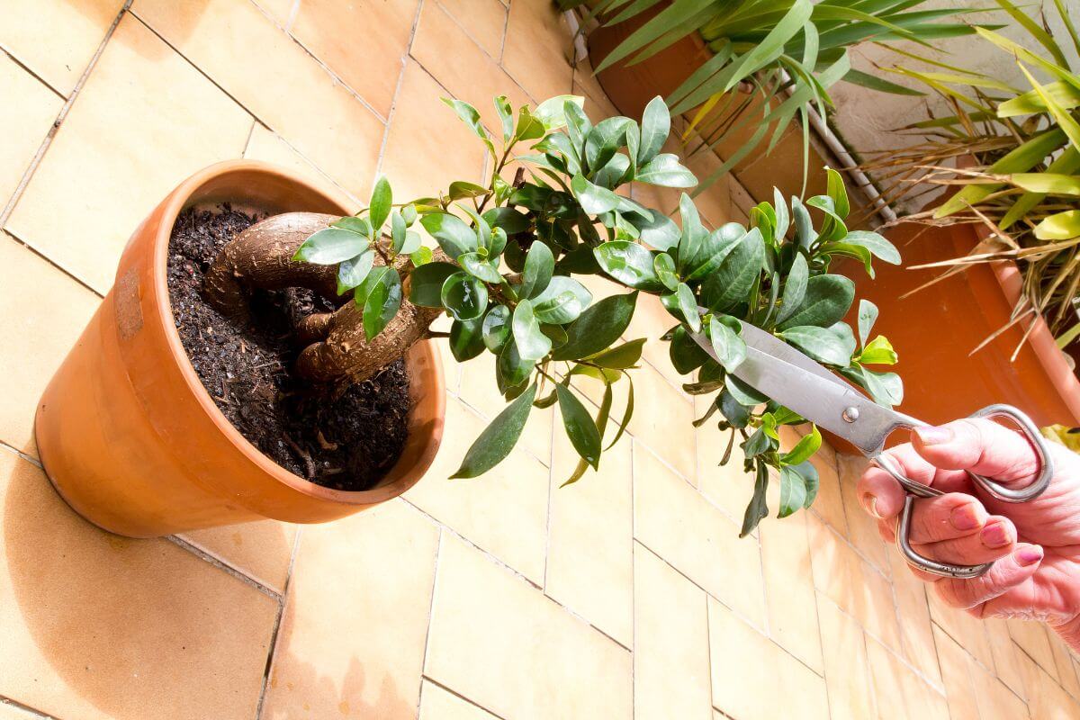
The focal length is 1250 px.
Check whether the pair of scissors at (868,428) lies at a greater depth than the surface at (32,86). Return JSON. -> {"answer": false}
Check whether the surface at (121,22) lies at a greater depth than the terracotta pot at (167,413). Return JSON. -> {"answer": true}
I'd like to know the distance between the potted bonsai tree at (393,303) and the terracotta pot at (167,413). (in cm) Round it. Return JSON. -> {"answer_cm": 12}
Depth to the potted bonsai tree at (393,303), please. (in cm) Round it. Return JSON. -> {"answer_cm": 59}
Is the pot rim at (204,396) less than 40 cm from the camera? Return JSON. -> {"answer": false}
